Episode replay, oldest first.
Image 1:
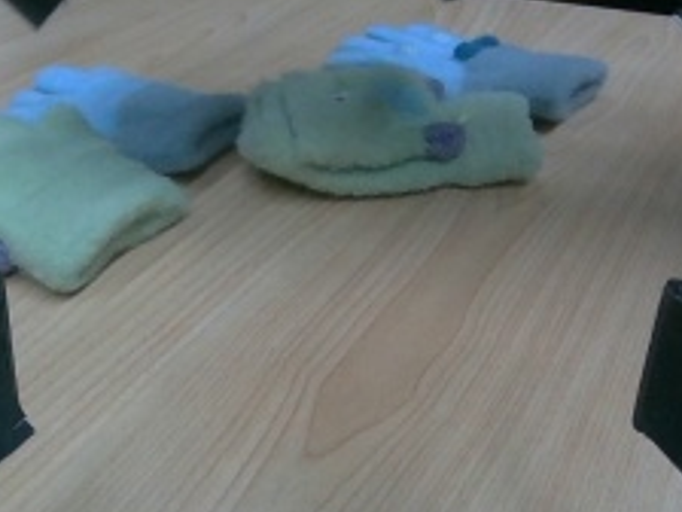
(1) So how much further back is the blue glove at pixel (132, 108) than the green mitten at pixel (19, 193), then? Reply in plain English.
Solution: Estimated 6.9 cm.
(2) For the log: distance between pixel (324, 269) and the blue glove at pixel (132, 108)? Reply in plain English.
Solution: Roughly 13.1 cm in a straight line.
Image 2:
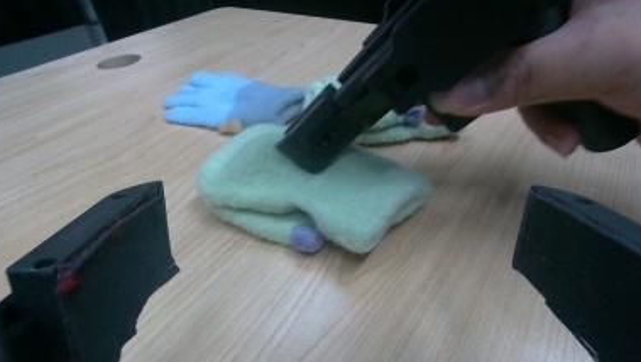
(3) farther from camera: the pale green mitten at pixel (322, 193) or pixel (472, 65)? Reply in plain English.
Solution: The pale green mitten at pixel (322, 193) is farther.
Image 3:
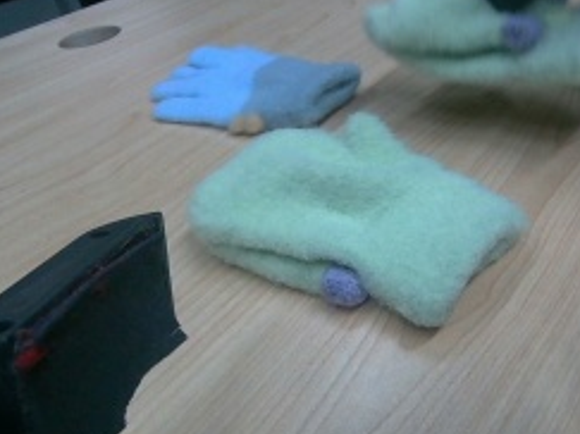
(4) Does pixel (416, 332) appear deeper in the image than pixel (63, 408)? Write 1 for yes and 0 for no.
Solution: 1
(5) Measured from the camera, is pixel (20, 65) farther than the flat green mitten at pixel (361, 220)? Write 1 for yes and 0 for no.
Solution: 1
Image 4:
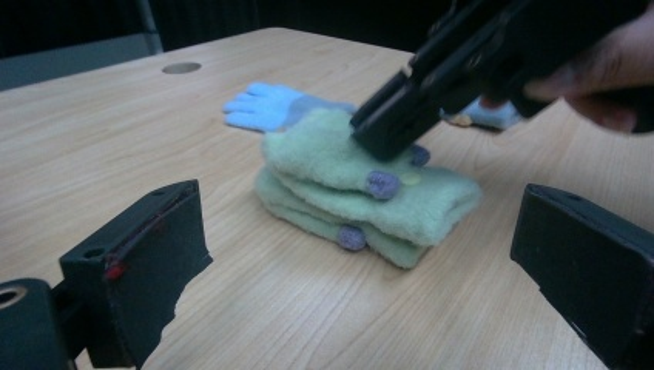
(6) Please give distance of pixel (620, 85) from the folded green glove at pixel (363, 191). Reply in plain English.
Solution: Looks like 11.7 cm.
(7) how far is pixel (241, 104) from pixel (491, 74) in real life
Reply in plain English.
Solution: Somewhere around 25.1 cm.
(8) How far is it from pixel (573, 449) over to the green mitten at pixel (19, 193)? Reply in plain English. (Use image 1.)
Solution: My estimate is 18.8 cm.
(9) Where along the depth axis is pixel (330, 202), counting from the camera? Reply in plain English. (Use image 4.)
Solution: Its depth is about 17.6 cm.
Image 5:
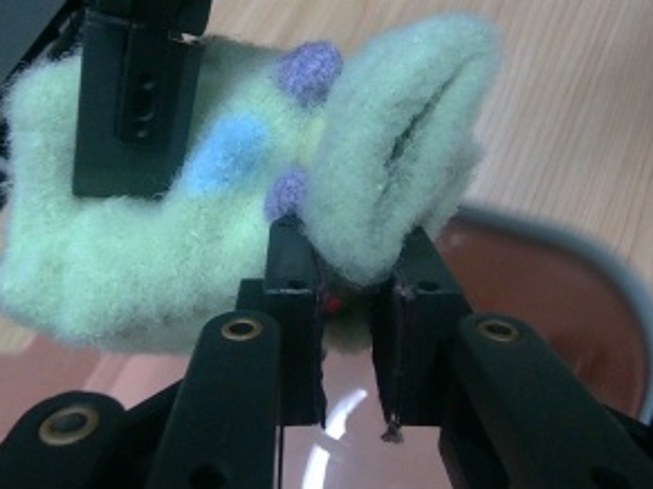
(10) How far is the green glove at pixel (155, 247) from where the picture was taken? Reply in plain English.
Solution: About 9.8 cm from the camera.
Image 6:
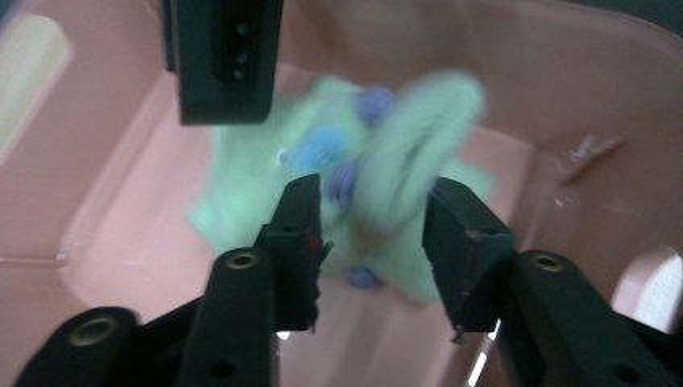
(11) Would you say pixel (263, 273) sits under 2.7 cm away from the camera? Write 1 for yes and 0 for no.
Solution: 0
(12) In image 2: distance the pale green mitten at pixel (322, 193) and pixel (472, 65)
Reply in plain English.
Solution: 8.7 cm or so.
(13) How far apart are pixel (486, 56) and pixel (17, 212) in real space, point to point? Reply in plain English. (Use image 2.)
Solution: Just about 26.2 cm.
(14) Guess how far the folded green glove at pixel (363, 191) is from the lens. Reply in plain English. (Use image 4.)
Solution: Somewhere near 17.4 cm.
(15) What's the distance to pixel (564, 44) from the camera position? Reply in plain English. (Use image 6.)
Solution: Its depth is about 10.6 cm.
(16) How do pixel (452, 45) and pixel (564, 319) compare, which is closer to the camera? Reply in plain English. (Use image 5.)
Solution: Pixel (452, 45) is closer to the camera.
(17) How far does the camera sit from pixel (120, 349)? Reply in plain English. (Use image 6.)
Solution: Looks like 5.2 cm.
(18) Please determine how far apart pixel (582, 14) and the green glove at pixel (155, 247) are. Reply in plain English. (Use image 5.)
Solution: About 28.0 cm apart.
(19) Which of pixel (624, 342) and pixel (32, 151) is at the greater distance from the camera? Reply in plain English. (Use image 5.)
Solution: The farther one is pixel (624, 342).
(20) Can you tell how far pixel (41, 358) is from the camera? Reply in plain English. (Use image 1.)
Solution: Estimated at 18.4 cm.
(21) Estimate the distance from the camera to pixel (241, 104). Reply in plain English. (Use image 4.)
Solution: Close to 32.7 cm.
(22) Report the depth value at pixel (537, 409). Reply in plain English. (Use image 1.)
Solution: 17.5 cm.
